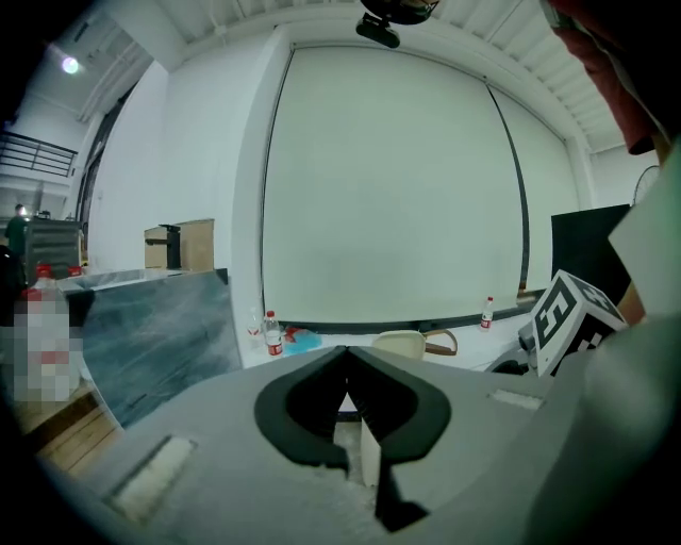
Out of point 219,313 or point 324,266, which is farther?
point 324,266

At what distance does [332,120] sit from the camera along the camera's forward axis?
0.687 m

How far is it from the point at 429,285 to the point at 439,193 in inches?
19.84

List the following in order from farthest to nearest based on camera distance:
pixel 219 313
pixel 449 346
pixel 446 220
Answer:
pixel 446 220 → pixel 449 346 → pixel 219 313

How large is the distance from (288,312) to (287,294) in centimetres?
9.8

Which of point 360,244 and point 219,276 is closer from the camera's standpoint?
point 219,276

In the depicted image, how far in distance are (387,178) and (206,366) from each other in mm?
1077

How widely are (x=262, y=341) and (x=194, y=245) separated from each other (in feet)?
1.716

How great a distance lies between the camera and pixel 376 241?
2.507 ft

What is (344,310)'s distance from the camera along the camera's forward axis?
0.799 meters

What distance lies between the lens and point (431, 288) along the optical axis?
795mm

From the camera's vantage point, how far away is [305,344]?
2.449 ft

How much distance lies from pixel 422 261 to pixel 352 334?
556mm

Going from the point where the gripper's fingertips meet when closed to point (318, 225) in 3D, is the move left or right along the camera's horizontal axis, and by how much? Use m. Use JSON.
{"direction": "left", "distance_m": 0.126}

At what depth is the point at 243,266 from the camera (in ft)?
2.085

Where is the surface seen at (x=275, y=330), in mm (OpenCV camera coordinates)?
(-296, 269, 641)

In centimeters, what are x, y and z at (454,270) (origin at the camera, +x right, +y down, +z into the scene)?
(61.9, 1.2, 78.8)

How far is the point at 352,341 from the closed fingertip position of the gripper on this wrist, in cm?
77.6

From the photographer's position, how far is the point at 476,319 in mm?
824

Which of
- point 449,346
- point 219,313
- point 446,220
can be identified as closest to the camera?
point 219,313

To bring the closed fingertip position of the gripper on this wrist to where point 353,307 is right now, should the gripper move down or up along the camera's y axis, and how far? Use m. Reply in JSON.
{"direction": "down", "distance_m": 0.141}

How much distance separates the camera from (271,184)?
0.720 meters

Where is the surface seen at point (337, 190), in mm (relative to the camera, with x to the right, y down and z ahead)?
(-26, -383, 732)

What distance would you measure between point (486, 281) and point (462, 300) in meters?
0.221

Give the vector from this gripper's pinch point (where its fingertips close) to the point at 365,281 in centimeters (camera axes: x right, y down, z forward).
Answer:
(10.2, 1.0, 67.5)

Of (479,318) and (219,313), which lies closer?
(219,313)

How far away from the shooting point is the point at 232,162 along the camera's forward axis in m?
0.517
